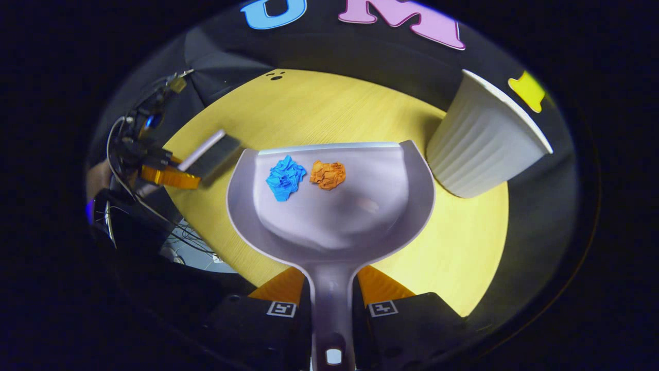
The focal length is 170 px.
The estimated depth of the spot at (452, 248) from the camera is 0.17 meters.
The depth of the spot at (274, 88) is 0.34 meters.
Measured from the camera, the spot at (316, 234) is 0.16 meters away.
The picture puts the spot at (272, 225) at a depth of 0.16 meters.
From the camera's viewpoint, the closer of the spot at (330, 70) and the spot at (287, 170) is the spot at (287, 170).
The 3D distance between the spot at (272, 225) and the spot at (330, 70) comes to 0.49 meters.
